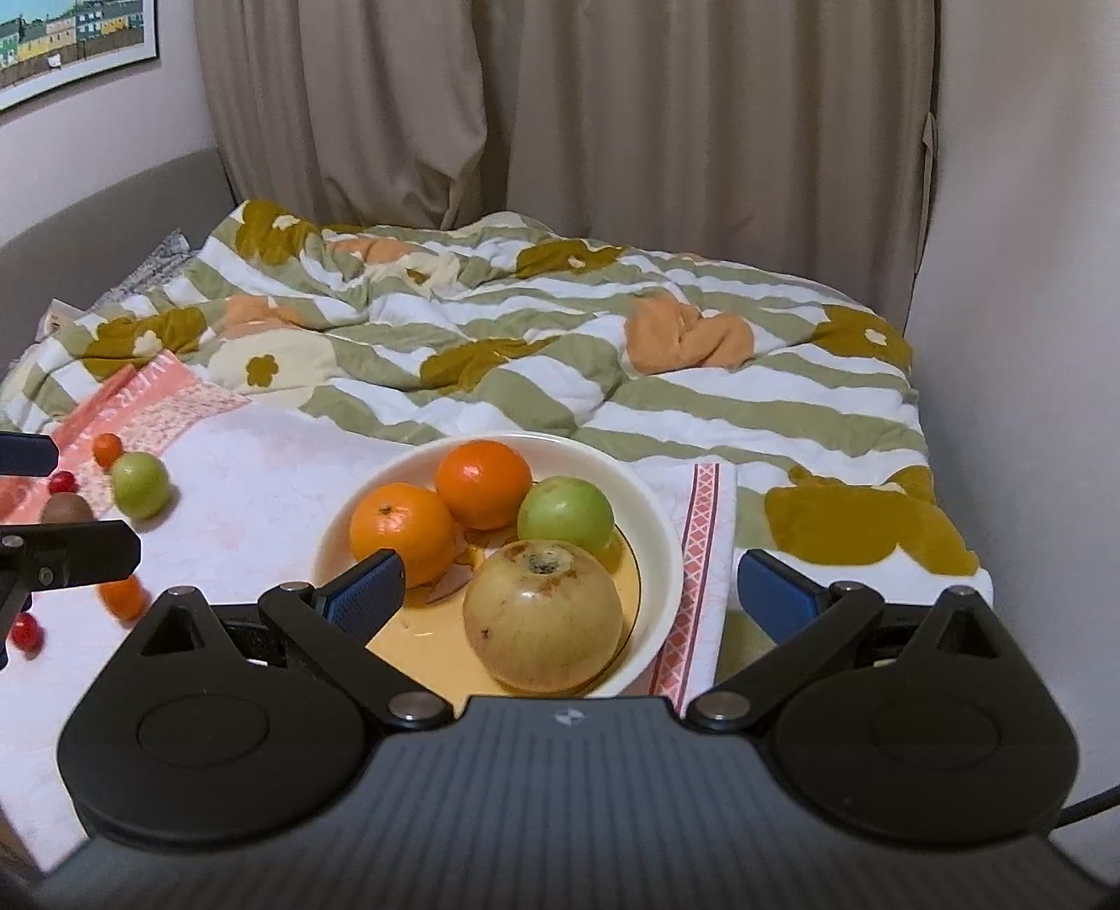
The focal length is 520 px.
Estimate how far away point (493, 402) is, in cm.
65.6
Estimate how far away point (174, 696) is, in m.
0.05
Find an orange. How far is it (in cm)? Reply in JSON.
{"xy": [406, 519], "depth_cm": 25.7}
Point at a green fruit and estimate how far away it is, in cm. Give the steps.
Location: (569, 509)
Edge pixels: (521, 503), (613, 521)
Size in pixels = √((613 - 521)² + (521 - 503)²) = 94 px
True size ≈ 5.0 cm
Distance = focal length × true size / size in pixels = 520 × 5.0 / 94 = 27.7 cm
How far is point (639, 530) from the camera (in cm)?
29.1
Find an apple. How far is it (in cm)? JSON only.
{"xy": [542, 607], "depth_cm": 20.6}
